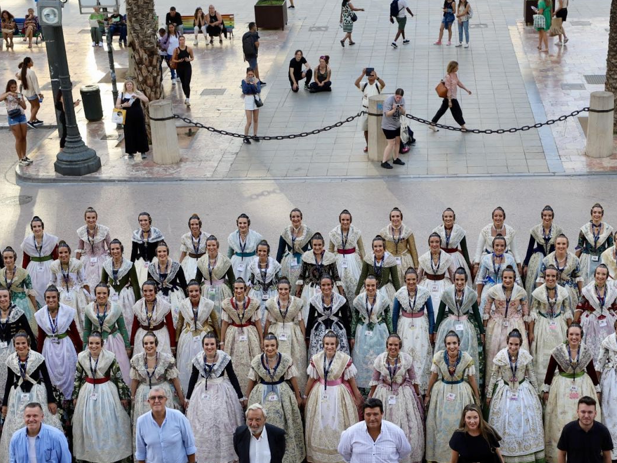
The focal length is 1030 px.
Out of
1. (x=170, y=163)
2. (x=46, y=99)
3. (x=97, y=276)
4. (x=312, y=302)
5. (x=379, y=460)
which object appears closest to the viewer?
(x=379, y=460)

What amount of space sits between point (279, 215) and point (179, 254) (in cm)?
262

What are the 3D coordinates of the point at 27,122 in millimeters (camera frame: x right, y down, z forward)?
(-5395, -2085, 20366)

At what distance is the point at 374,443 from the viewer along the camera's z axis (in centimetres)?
813

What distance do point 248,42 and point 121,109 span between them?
4.62 m

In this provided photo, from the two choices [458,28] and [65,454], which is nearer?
[65,454]

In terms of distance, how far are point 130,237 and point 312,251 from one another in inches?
208

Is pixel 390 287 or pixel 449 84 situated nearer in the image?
pixel 390 287

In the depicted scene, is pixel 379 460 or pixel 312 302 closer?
pixel 379 460

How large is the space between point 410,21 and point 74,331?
21.2m

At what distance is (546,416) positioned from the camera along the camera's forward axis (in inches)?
368

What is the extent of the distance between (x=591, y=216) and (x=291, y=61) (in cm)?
1315

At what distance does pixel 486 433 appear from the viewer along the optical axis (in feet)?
26.0

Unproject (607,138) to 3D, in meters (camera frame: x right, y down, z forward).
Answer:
(5.27, -1.65, 17.92)

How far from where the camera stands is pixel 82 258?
12457 mm

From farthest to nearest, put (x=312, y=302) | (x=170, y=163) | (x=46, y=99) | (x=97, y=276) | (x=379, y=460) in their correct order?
(x=46, y=99) → (x=170, y=163) → (x=97, y=276) → (x=312, y=302) → (x=379, y=460)

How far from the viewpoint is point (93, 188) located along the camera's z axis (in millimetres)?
18250

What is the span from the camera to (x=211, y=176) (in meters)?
18.4

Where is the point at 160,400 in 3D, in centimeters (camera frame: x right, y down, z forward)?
(-117, 135, 826)

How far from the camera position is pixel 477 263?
12.1m

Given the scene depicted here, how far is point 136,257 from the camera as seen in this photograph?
40.7ft

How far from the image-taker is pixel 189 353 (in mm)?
10492

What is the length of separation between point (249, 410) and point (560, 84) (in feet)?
54.7
